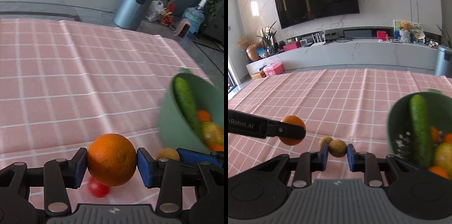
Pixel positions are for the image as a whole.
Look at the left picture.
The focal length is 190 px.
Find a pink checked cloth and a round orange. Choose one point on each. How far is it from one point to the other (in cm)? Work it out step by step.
Pink checked cloth: at (17, 94), depth ≈ 25.4 cm
Round orange: at (111, 160), depth ≈ 12.6 cm
Difference across the image ≈ 15.1 cm
Depth difference = 25.4 - 12.6 = 12.8 cm
Straight-line distance = √(difference across the image² + depth difference²) = √(15.1² + 12.8²) = 19.8 cm
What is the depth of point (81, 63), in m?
0.353
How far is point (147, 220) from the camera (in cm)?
5.4
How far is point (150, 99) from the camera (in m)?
0.367
